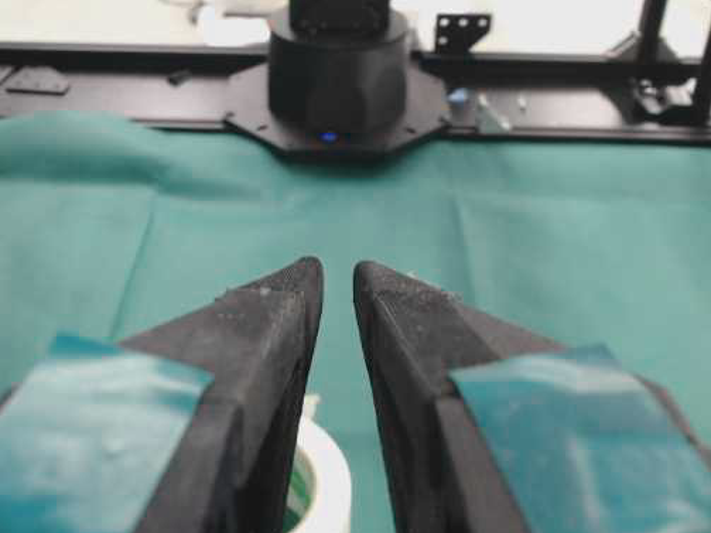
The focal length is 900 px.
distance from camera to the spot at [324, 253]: 69.2 cm
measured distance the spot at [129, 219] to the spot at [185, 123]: 14.8 cm
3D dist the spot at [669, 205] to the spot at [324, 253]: 30.1 cm
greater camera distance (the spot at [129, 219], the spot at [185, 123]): The spot at [185, 123]
